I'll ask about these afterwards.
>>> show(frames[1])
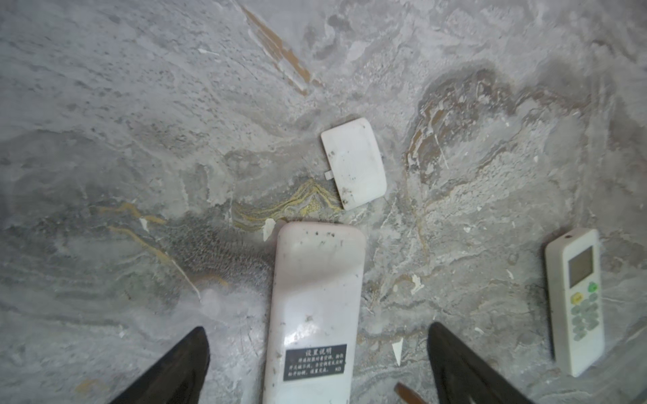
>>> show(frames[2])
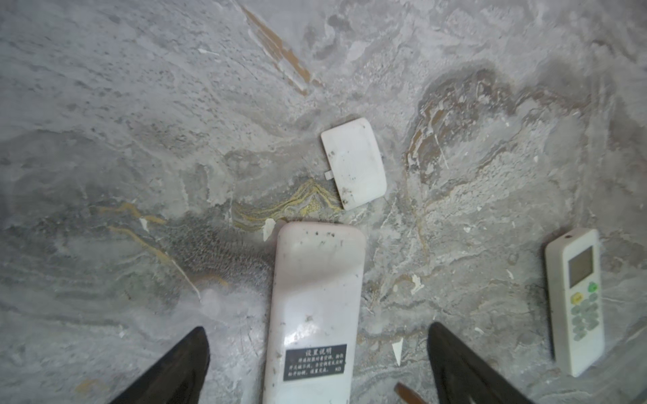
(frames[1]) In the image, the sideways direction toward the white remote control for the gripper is right.
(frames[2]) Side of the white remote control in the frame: right.
